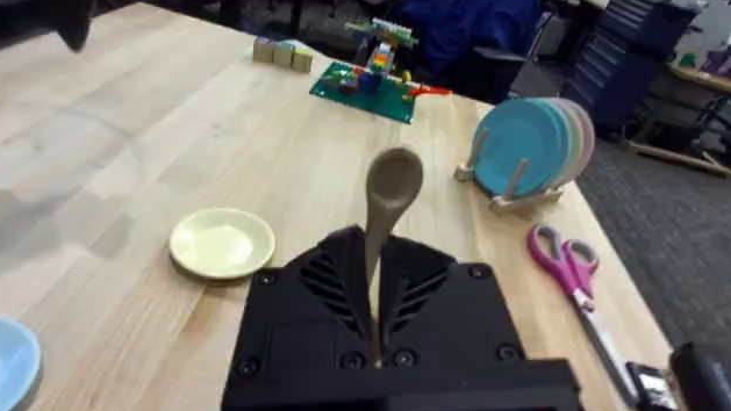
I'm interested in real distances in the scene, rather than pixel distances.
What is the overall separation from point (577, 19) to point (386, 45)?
15.829ft

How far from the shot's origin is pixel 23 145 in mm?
388

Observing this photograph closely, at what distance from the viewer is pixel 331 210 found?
0.42m

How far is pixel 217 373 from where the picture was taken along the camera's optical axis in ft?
0.87

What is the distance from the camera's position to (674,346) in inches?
66.47

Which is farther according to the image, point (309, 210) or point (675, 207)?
point (675, 207)

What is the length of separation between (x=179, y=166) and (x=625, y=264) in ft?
7.30

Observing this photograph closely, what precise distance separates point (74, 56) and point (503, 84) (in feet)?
4.63

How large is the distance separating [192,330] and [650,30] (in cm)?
364.2

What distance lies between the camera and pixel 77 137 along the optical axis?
0.42 meters

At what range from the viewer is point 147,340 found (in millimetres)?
271

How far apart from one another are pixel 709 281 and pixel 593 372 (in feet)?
7.84

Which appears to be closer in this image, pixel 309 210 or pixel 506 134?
pixel 309 210

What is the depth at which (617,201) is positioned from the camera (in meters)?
2.60

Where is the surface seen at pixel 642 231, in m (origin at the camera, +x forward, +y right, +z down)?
(2.369, 1.553, 0.147)

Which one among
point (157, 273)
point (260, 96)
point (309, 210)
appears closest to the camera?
point (157, 273)

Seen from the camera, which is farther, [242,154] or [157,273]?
[242,154]

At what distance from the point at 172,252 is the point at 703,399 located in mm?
381

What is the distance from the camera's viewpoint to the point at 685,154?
350.6cm

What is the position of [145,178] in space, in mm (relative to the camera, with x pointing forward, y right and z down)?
(393, -202, -25)

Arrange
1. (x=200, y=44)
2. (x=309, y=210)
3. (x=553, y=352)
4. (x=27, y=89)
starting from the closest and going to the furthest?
(x=553, y=352)
(x=309, y=210)
(x=27, y=89)
(x=200, y=44)

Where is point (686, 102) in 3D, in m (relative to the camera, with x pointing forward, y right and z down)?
(3.483, 2.661, -0.855)

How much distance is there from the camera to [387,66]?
0.63 meters
